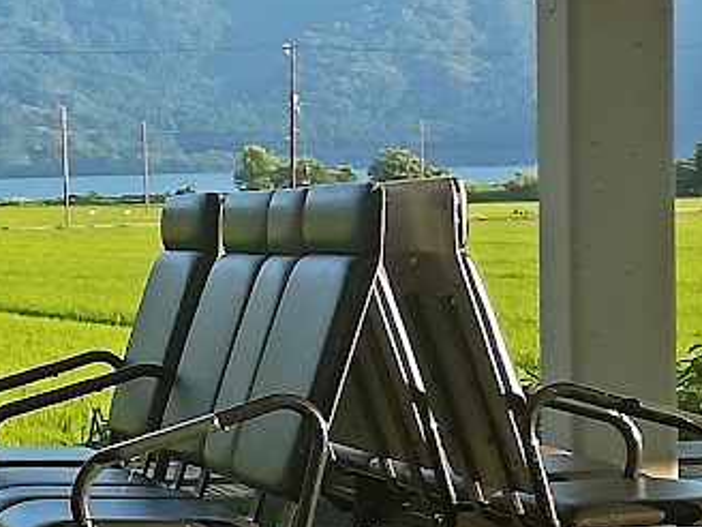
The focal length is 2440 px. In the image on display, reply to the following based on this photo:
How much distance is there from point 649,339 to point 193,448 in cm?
274

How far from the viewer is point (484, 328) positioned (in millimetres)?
4422

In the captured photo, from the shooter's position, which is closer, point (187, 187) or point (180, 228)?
point (180, 228)

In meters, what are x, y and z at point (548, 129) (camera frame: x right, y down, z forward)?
(0.60, -0.41, 7.51)

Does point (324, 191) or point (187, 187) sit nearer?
point (324, 191)

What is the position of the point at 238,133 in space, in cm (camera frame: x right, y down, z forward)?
(-47, -54, 1022)

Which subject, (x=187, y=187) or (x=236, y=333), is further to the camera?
(x=187, y=187)

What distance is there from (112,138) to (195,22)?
0.63 m

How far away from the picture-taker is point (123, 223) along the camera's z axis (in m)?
10.3

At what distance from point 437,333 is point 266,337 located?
34cm

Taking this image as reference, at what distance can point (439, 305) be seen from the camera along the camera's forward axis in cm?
452

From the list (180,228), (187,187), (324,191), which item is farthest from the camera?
(187,187)

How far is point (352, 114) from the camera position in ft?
33.7

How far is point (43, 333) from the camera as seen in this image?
10.4 metres

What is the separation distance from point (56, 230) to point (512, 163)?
1.93m

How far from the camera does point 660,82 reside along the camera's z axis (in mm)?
7410

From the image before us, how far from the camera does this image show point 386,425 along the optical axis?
4909 mm

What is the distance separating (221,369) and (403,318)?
0.48 meters

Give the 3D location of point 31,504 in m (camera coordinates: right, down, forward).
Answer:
(-0.58, 0.44, 4.37)

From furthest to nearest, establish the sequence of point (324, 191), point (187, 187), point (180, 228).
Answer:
1. point (187, 187)
2. point (180, 228)
3. point (324, 191)

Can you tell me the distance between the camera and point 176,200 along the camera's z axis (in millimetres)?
5704

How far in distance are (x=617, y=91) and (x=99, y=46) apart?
3.49m

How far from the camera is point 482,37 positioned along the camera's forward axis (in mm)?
10148
